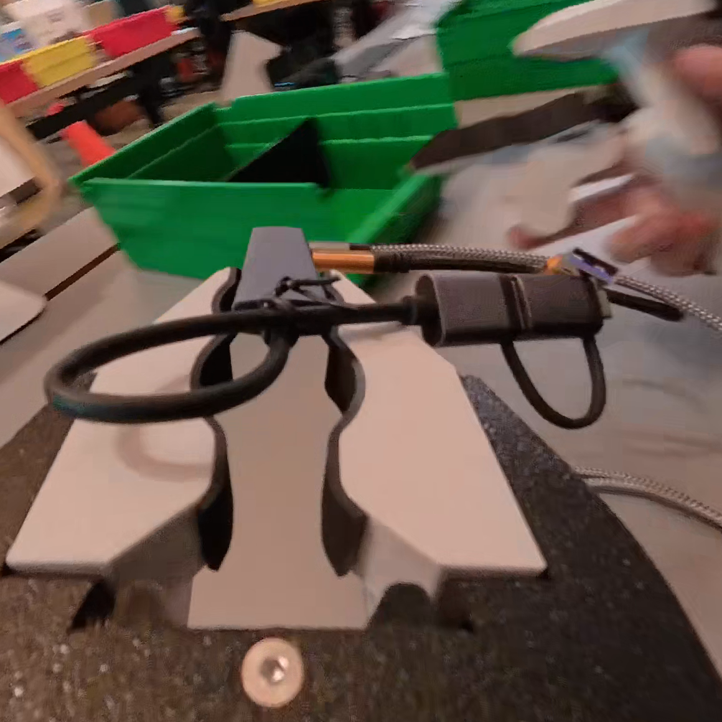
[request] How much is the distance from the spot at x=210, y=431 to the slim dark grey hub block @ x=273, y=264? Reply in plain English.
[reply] They're about 60 mm apart.
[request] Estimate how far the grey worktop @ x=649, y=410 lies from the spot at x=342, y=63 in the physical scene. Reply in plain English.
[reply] It's about 1044 mm.
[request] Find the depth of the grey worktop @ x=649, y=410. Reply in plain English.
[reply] 272 mm.
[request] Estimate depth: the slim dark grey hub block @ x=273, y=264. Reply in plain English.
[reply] 128 mm.
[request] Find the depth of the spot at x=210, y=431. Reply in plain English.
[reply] Looks like 81 mm.
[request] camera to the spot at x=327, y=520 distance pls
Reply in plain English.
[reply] About 80 mm from the camera.
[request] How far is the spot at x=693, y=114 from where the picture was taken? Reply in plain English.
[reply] Its depth is about 189 mm.
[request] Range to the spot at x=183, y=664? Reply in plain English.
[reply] Around 50 mm.
